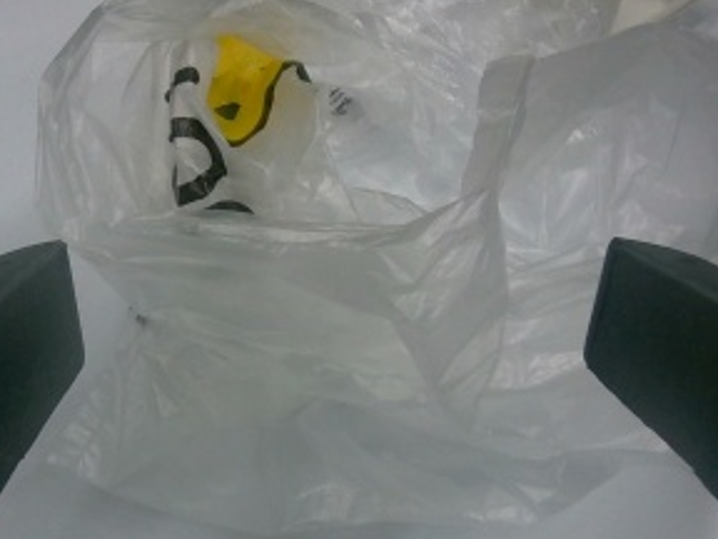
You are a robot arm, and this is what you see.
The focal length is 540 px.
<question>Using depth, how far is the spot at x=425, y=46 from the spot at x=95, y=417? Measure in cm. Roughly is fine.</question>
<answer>Around 22 cm, point to point.</answer>
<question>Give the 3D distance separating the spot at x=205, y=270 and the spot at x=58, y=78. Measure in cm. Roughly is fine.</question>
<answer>Roughly 6 cm in a straight line.</answer>
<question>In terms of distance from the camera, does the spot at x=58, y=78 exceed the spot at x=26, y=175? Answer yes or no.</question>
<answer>no</answer>
